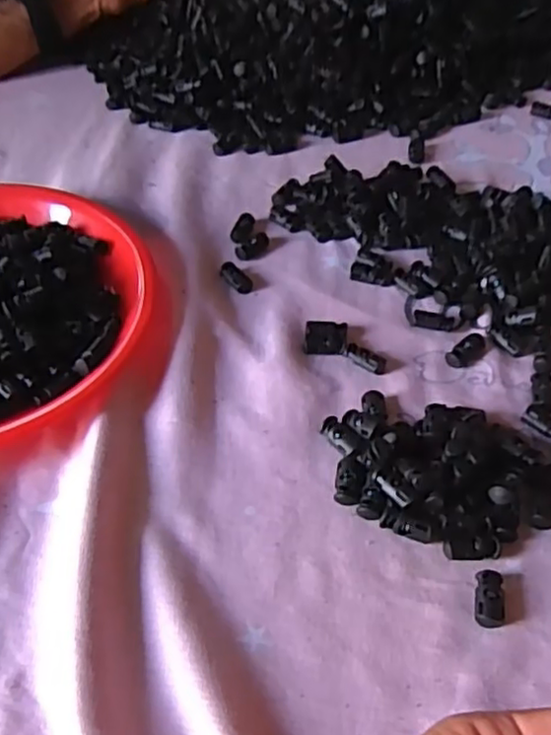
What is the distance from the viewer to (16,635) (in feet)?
0.97

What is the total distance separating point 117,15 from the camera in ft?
2.26

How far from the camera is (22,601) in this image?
12.15 inches

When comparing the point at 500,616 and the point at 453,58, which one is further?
the point at 453,58

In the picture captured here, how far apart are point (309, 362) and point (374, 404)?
2.05 inches

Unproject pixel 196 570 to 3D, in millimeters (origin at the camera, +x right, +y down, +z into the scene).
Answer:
(-41, 105, 323)

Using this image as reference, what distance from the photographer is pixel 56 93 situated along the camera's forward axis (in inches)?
26.05

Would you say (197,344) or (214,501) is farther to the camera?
(197,344)

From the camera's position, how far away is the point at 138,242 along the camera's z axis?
47.6 cm

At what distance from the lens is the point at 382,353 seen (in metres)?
0.44

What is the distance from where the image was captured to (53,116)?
2.079 ft

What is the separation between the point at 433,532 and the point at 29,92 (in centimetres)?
57.4

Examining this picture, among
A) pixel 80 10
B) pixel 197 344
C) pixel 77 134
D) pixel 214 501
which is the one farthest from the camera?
pixel 80 10

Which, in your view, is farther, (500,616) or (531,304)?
(531,304)

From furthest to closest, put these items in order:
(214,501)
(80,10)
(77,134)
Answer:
1. (80,10)
2. (77,134)
3. (214,501)

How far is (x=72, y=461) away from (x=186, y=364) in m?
0.10

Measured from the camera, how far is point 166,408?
392mm

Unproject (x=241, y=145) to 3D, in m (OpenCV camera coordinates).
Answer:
(-0.031, -0.188, 0.605)

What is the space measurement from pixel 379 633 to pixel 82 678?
143 mm

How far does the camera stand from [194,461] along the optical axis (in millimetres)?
373

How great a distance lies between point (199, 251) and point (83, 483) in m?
0.21

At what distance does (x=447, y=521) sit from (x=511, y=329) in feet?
0.52

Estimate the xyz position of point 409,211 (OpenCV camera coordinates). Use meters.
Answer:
(0.099, -0.113, 0.526)
